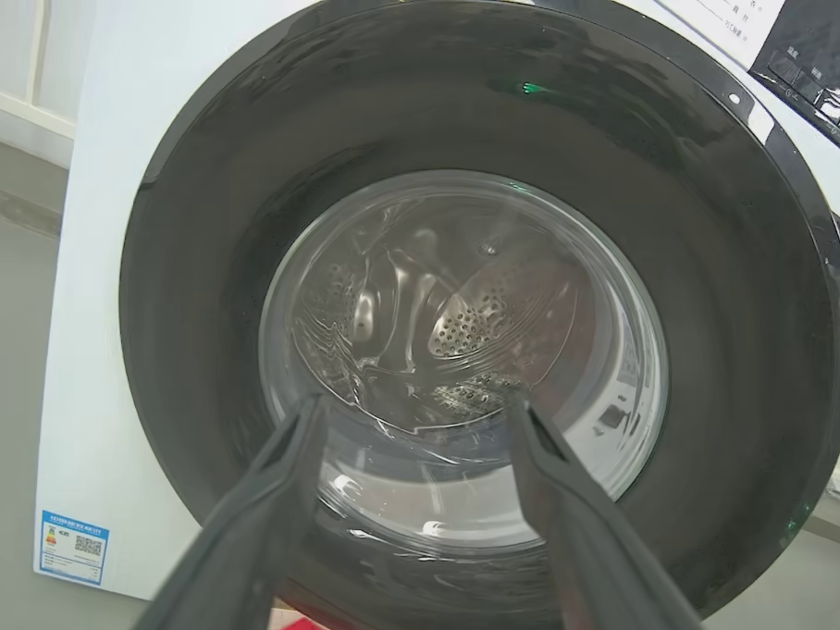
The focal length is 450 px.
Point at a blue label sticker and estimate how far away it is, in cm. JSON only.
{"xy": [73, 542], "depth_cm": 43.0}
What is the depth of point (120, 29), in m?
0.230
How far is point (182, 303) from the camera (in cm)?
28.8
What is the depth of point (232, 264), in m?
0.286
